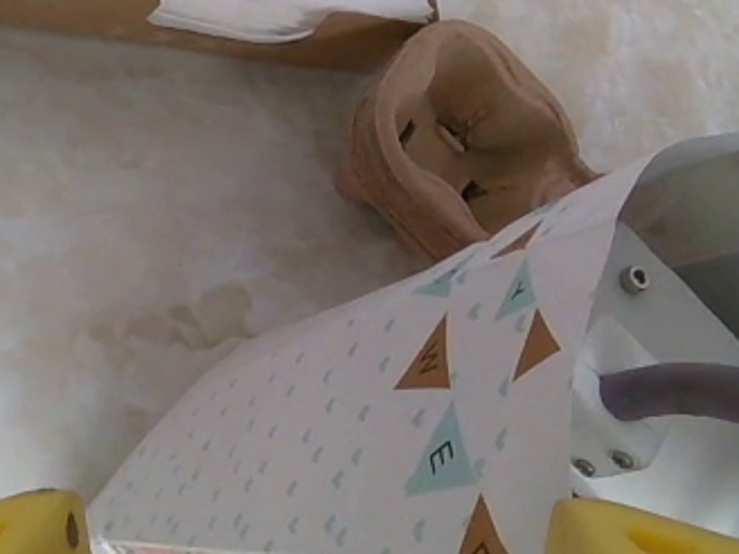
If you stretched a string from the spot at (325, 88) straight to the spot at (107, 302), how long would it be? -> 165 millimetres.
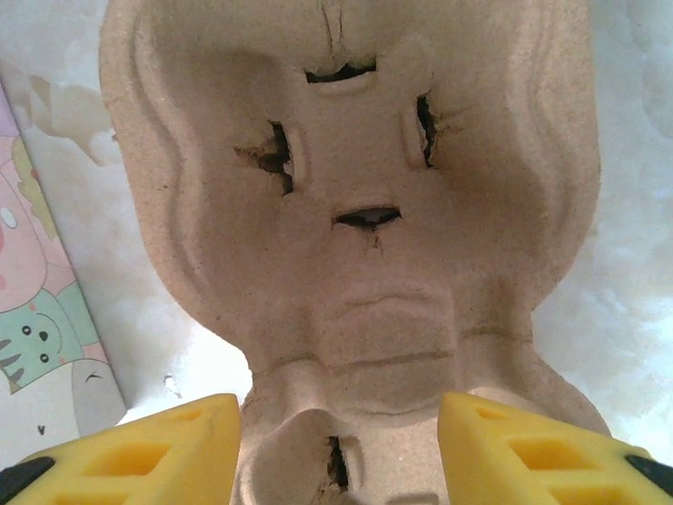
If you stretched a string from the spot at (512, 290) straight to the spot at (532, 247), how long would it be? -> 11 millimetres.
